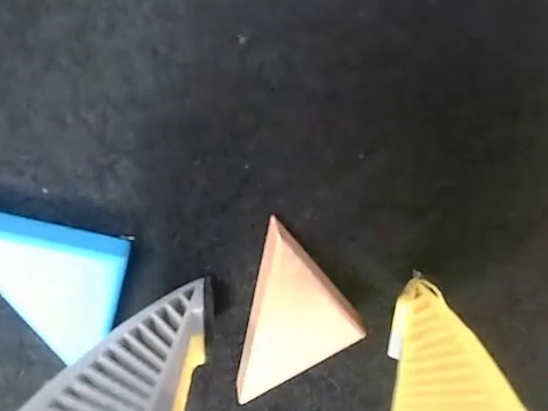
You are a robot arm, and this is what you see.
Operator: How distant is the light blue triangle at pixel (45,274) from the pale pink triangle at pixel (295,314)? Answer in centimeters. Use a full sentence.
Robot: A straight line from the pale pink triangle at pixel (295,314) to the light blue triangle at pixel (45,274) would be 5.0 centimeters long.
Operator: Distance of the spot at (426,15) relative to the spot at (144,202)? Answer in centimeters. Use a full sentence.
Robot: The 3D distance between the spot at (144,202) and the spot at (426,15) comes to 5.9 centimeters.
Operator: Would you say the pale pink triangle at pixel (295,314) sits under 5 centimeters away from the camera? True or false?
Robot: False
